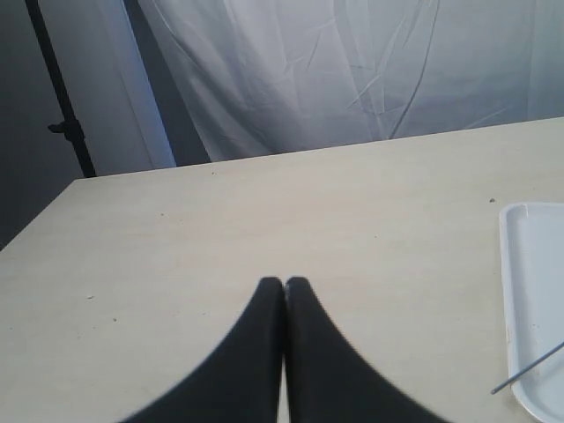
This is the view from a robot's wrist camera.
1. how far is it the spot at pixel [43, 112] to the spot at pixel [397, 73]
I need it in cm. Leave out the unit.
69.4
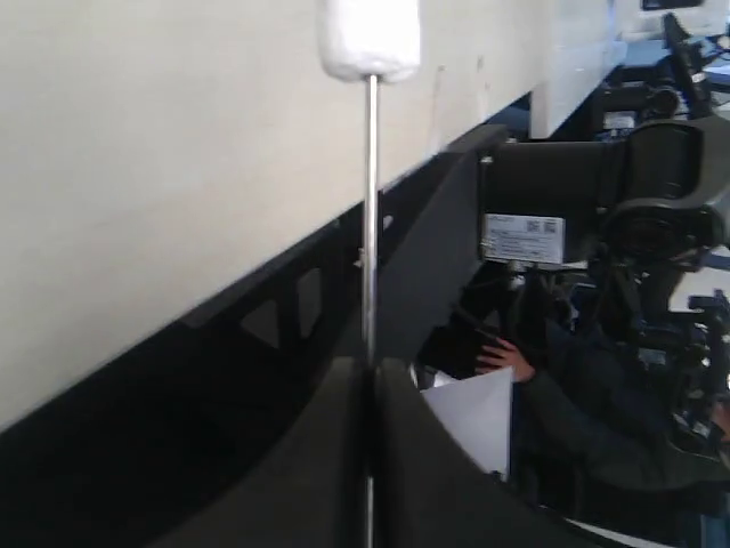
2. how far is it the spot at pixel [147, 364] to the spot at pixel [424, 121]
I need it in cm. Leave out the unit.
27.1
